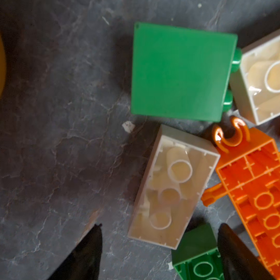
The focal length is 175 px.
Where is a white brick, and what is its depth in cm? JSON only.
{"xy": [173, 184], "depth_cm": 9.5}
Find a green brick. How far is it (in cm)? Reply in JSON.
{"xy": [199, 252], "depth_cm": 11.2}
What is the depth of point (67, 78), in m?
0.098
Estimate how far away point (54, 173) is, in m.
0.116
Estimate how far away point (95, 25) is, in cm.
9.0
